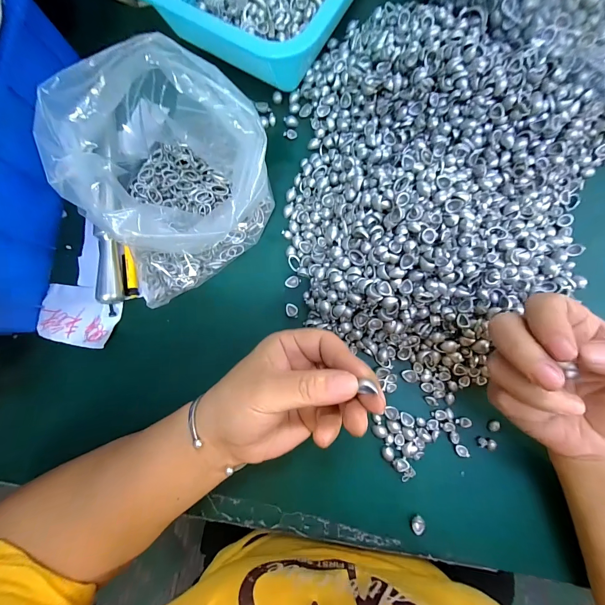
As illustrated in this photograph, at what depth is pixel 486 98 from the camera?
0.240 m

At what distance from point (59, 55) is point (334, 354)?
340 mm

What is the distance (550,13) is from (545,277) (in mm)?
201

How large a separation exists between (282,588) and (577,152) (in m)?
0.398

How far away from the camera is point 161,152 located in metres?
0.271

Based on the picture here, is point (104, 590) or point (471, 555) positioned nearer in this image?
point (471, 555)

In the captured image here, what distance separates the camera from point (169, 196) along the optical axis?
0.259 m

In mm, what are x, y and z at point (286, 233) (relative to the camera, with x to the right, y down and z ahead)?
(-14, -62, 277)

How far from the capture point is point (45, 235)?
281 mm

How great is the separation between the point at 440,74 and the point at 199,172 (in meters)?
0.211

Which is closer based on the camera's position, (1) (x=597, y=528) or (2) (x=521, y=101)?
(1) (x=597, y=528)

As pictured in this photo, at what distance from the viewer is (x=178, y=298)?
0.922 feet

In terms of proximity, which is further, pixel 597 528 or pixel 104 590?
pixel 104 590

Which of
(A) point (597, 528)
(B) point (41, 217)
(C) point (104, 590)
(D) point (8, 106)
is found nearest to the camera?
(A) point (597, 528)

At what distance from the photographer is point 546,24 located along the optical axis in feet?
0.779

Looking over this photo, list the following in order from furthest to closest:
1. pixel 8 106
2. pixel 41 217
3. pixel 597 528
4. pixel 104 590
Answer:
pixel 104 590 > pixel 41 217 > pixel 8 106 > pixel 597 528

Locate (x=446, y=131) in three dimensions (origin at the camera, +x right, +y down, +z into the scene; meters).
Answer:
(0.117, -0.138, 0.249)

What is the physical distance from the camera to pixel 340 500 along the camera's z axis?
0.831 feet

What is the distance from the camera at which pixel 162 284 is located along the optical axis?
27.3 cm

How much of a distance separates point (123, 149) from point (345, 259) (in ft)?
0.791

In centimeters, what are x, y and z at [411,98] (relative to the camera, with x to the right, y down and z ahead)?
(9.1, -17.0, 25.6)

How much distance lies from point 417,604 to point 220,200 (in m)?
0.318

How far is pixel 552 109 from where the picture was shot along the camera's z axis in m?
0.240
